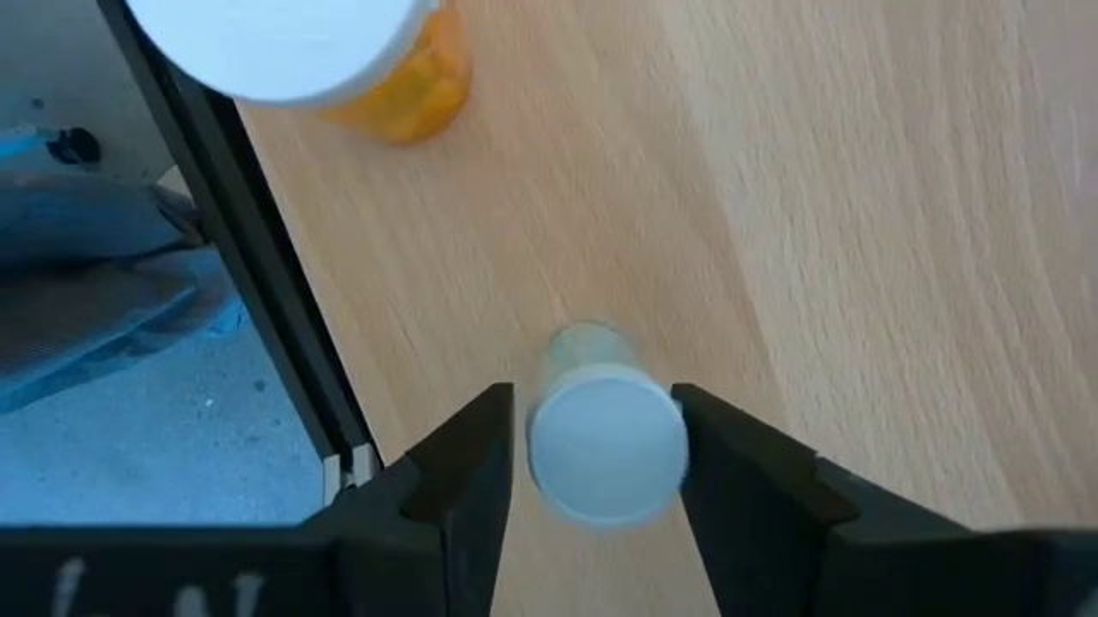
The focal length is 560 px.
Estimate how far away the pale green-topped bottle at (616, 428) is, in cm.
9.2
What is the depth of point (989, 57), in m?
0.138
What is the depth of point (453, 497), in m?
0.061
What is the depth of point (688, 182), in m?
0.144
